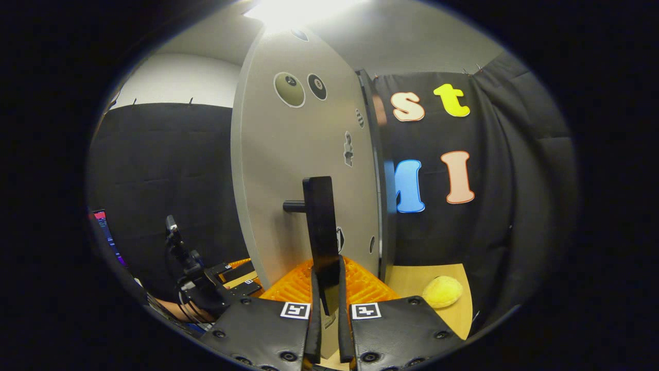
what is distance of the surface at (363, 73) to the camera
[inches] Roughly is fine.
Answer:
14
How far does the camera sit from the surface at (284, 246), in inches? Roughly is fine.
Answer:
5
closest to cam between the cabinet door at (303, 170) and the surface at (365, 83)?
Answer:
cabinet door at (303, 170)
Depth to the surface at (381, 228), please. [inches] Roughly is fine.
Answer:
16
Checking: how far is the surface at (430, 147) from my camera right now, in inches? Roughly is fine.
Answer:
28
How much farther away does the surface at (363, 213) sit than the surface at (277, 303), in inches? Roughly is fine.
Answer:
9
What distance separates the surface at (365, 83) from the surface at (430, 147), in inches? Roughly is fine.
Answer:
22
